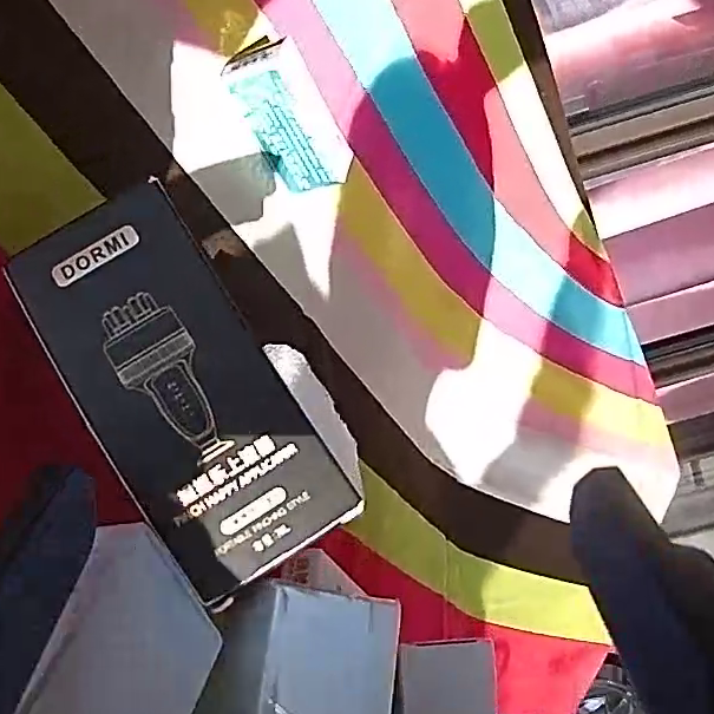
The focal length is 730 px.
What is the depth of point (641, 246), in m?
1.027
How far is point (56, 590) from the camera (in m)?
0.090
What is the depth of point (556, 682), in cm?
43.6
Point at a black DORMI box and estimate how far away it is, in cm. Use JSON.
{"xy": [183, 403], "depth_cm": 13.1}
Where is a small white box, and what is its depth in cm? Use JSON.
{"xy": [445, 685], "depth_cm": 24.6}
